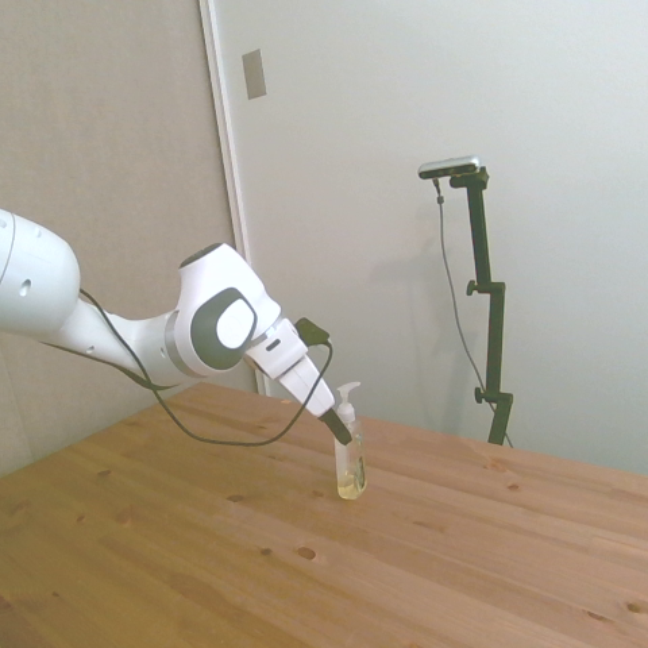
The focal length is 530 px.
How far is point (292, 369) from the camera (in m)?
0.692
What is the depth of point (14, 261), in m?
0.461
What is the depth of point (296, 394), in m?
0.688
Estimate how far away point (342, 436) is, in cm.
78.0
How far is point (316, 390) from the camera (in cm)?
69.3
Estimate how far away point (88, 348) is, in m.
0.633
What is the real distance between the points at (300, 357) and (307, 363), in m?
0.012
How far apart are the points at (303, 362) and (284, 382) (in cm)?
3.6
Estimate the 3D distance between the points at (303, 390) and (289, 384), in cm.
2.0
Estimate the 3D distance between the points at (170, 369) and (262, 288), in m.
0.163
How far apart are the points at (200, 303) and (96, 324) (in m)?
0.129
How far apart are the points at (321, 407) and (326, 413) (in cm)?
5.6
